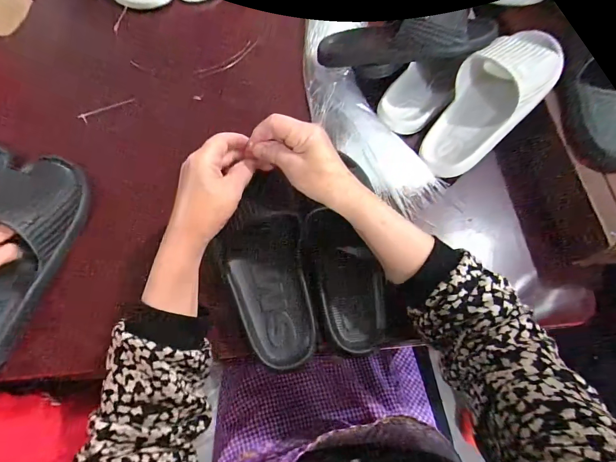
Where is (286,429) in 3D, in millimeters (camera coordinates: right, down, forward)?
(-36, 344, 586)

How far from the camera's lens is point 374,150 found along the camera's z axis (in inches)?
19.96

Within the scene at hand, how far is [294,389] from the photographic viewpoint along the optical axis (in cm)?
60.3

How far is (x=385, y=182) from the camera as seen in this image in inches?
19.61

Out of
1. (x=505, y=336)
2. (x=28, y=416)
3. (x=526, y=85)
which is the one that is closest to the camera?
(x=505, y=336)

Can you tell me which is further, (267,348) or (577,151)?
(577,151)

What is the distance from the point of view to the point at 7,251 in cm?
38.2

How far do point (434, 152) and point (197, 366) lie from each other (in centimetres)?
42.9

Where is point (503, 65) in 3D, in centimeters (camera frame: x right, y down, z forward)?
(30.0, -25.5, 51.9)

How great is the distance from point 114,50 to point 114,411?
2.184 feet

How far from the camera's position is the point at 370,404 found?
22.42 inches

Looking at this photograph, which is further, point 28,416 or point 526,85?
point 526,85

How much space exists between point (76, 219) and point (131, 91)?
1.190ft

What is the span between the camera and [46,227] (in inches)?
15.93

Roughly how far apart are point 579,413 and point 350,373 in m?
0.39

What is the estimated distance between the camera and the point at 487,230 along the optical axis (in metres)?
0.54

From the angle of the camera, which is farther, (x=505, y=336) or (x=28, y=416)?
(x=28, y=416)

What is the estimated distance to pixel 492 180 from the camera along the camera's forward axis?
542 mm

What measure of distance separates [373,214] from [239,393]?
1.449 ft

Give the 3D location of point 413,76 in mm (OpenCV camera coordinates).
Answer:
(172, -252, 554)

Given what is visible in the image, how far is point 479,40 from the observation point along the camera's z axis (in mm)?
488

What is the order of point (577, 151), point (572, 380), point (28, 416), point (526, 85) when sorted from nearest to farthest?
point (572, 380), point (28, 416), point (526, 85), point (577, 151)

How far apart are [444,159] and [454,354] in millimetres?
280
